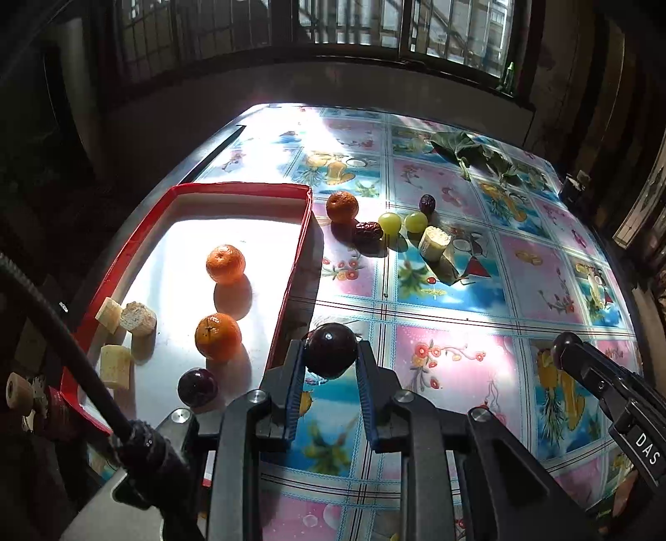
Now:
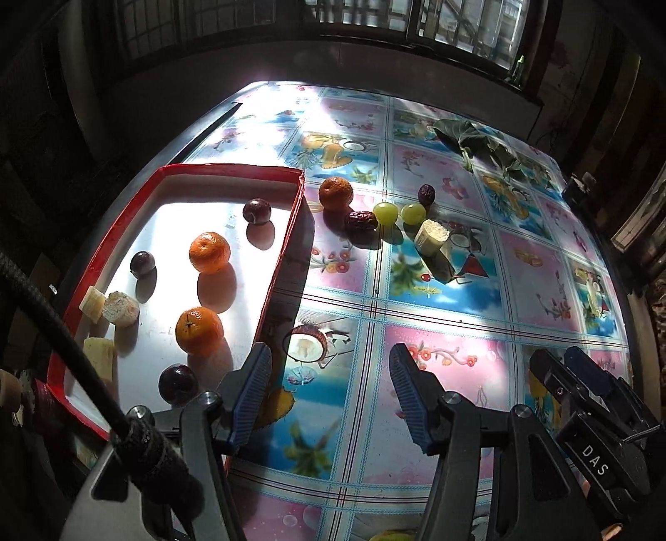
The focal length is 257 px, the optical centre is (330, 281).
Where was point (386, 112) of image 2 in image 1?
[385, 129]
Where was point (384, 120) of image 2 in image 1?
[383, 136]
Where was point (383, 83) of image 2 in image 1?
[380, 101]
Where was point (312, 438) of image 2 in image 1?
[331, 436]
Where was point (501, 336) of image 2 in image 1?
[507, 331]
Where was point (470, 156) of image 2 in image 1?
[467, 166]
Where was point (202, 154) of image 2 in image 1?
[211, 174]
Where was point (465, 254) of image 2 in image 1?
[467, 257]
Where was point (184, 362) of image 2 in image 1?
[203, 366]
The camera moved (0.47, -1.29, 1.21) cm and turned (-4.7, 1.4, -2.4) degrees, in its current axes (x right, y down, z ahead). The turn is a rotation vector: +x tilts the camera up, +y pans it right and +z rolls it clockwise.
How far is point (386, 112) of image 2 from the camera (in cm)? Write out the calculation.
Match in image 1: (385, 129)
Lens distortion: too large to triangulate
Estimated depth ~ 42.0 cm
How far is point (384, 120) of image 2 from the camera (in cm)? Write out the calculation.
Match in image 1: (383, 136)
Lens distortion: too large to triangulate
Estimated depth ~ 40.8 cm
